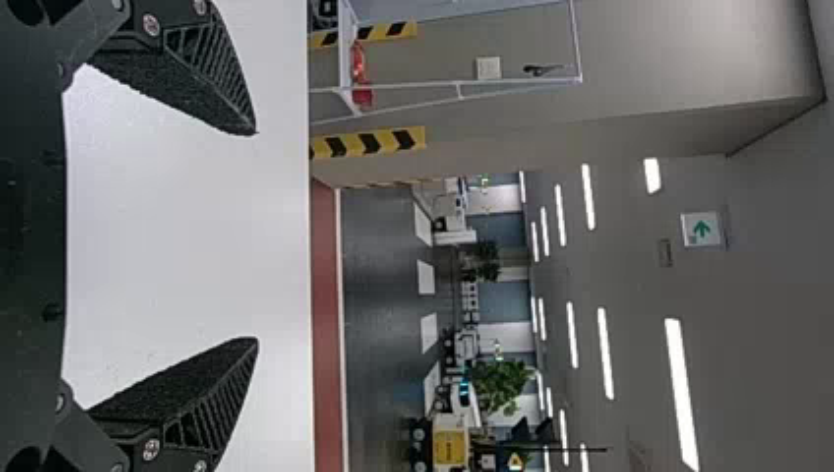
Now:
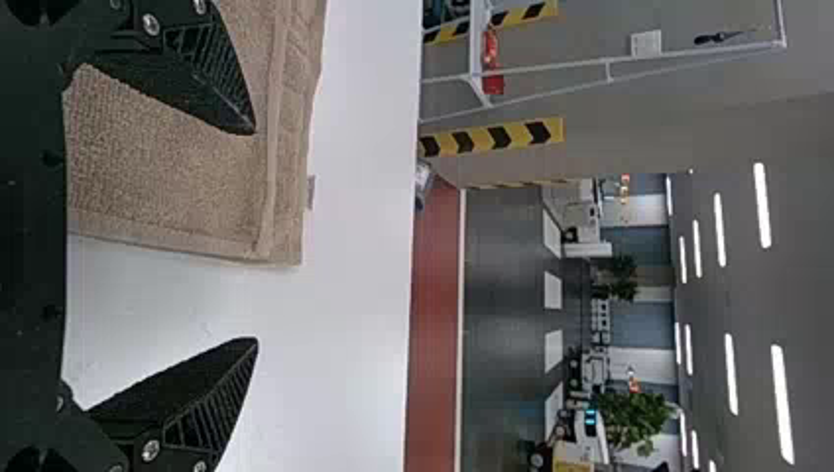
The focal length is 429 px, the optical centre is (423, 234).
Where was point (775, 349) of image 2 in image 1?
[601, 310]
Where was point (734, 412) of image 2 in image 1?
[575, 366]
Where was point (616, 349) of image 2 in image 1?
[484, 325]
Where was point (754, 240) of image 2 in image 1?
[584, 224]
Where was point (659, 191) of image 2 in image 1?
[515, 182]
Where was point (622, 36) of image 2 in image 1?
[470, 59]
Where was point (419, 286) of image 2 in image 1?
hidden
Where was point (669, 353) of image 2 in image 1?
[528, 324]
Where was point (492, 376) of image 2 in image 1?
[374, 362]
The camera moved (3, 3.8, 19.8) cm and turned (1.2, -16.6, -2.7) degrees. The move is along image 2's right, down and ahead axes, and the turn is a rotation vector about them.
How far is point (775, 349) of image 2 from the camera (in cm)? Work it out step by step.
Match in image 1: (601, 310)
Lens distortion: small
Corrected for the turn = (601, 310) rotated by (-1.2, 16.6, 2.7) degrees = (768, 348)
Parallax in x = 768 - 775 = -7 px, too small to triangulate
Depth ≈ 486.5 cm
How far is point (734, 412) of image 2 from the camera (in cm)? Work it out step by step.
Match in image 1: (575, 366)
Lens distortion: small
Corrected for the turn = (575, 366) rotated by (-1.2, 16.6, 2.7) degrees = (729, 410)
Parallax in x = 729 - 734 = -5 px, too small to triangulate
Depth ≈ 664.9 cm
